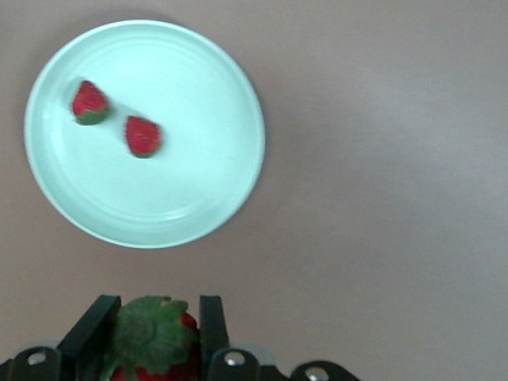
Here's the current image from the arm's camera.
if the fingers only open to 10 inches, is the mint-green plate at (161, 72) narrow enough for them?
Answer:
Yes
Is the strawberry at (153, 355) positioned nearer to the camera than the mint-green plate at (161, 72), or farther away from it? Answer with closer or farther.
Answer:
Closer
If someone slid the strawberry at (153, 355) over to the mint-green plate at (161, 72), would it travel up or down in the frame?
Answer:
Up
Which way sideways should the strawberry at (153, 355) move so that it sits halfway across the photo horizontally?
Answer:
Right
